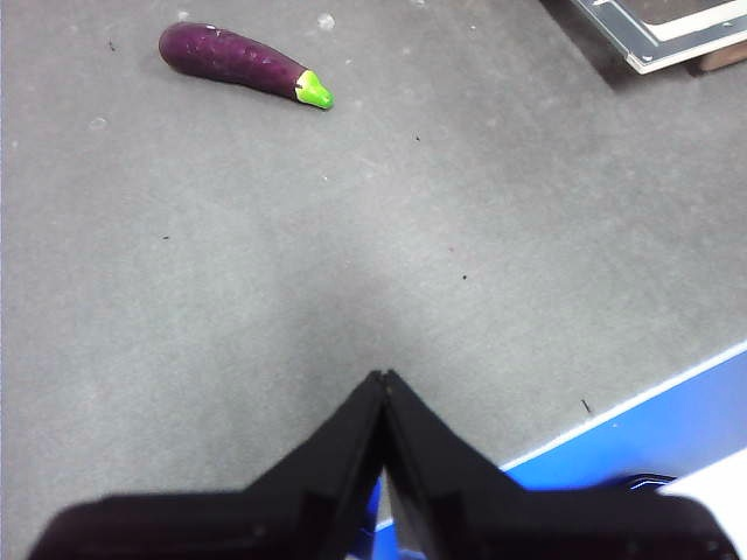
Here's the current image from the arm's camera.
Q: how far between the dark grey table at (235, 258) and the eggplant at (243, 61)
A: 17.6 centimetres
